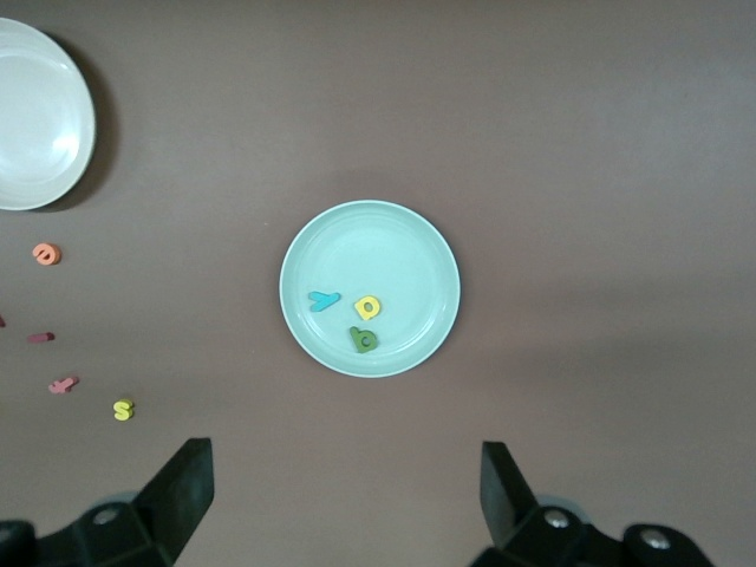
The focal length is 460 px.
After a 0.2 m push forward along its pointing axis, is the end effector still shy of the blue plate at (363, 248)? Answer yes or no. Yes
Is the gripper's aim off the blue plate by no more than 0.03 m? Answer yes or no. No
